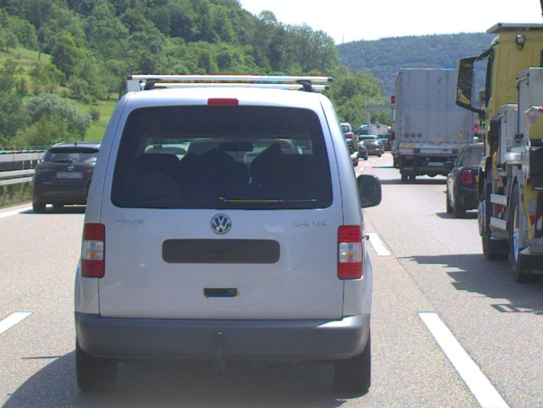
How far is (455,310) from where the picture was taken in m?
17.3

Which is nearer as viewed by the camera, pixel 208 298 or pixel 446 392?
pixel 208 298

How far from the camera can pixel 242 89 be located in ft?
40.9

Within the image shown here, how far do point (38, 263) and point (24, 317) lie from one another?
7.06 m

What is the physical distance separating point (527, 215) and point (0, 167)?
25.8 metres

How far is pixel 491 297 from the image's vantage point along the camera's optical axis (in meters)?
18.4

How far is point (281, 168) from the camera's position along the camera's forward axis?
10.8 meters

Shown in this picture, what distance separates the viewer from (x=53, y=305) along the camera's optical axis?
696 inches

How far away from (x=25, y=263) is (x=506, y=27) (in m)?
6.82

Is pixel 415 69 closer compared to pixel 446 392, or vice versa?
pixel 446 392

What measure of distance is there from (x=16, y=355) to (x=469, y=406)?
376 centimetres

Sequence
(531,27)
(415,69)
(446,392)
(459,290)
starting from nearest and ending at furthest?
(446,392)
(459,290)
(531,27)
(415,69)

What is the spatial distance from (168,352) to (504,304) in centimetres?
766

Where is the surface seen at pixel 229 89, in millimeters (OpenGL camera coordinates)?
(-267, 727, -12484)

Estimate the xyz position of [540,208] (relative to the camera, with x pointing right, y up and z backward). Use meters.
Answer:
(2.71, -0.05, -19.72)

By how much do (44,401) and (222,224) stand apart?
1697 mm

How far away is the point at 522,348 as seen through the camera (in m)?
14.1

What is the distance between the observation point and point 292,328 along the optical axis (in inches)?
422

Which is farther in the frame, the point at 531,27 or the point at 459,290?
the point at 531,27

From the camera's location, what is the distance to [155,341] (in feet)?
35.0

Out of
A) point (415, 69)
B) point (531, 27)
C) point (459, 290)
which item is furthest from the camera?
point (415, 69)

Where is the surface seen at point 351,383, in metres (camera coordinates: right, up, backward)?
(0.46, -1.03, -11.36)

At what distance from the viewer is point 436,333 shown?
15.1 meters
